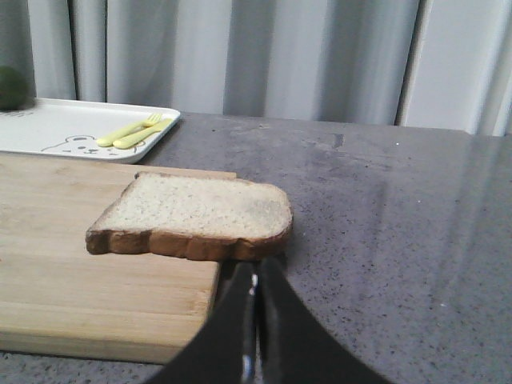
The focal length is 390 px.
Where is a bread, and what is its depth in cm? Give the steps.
Position in the image: (190, 218)
Endpoints: (103, 212), (291, 222)
Size in pixels = √((291 − 103)² + (222 − 212)²) = 188 px
True size ≈ 13.7 cm
Distance = focal length × true size / size in pixels = 390 × 13.7 / 188 = 28.4 cm
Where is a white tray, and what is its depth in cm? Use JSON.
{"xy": [58, 127], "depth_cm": 57.2}
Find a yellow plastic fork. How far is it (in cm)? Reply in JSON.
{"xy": [107, 140], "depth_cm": 51.4}
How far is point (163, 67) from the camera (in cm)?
76.4
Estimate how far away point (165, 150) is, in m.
0.526
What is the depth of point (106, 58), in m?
0.727
